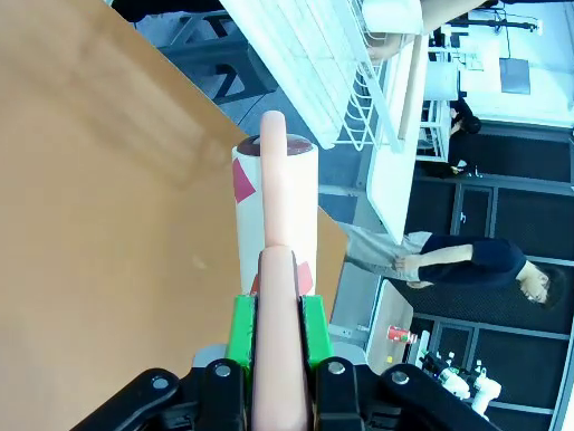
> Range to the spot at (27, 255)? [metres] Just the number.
0.330
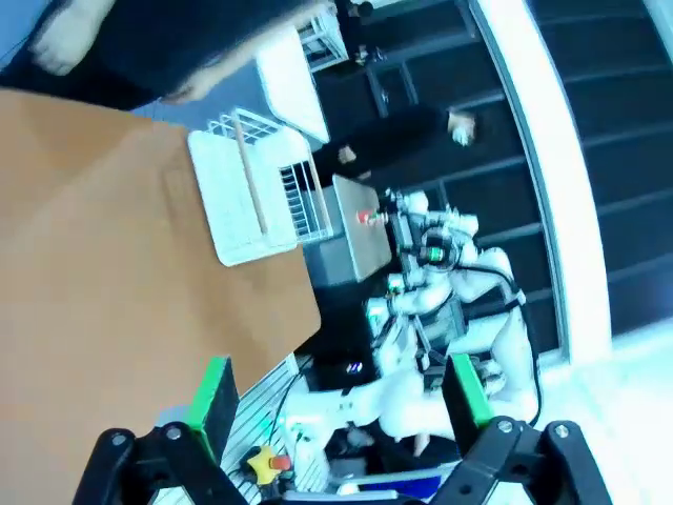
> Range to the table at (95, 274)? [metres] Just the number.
0.482
